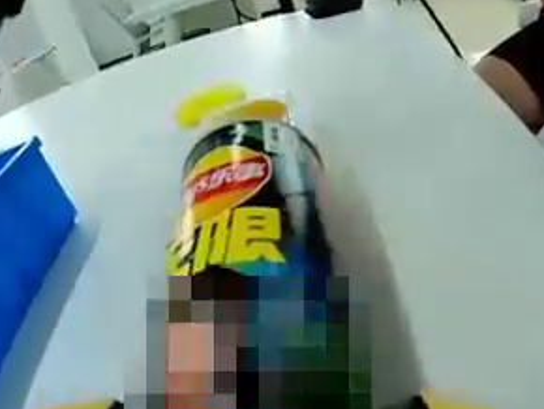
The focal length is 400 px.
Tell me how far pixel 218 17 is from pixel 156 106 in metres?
1.928

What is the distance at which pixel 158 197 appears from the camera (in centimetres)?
27.3

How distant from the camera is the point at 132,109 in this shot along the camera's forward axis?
1.507ft

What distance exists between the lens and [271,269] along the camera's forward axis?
10.2 centimetres

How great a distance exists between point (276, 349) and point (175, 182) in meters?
0.217

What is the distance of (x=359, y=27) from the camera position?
1.582 ft

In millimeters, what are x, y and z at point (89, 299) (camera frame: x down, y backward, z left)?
(55, -209, 107)

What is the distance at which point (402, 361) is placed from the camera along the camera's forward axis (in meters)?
0.135

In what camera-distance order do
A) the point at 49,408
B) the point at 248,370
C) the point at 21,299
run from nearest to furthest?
the point at 248,370, the point at 49,408, the point at 21,299

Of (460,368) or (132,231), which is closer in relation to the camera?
(460,368)

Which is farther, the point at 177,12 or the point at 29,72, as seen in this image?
the point at 29,72

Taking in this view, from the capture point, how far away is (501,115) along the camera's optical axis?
0.241 m

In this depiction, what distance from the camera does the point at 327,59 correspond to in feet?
1.332

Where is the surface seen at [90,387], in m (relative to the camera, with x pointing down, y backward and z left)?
(0.087, -0.159, 0.086)

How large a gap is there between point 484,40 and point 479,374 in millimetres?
2889

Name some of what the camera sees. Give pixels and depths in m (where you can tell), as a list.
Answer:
- white tabletop (462, 229): 0.176 m
- chip container (252, 229): 0.113 m
- yellow disc (197, 109)

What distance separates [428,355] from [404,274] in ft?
0.138

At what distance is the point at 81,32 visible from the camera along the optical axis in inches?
155.14
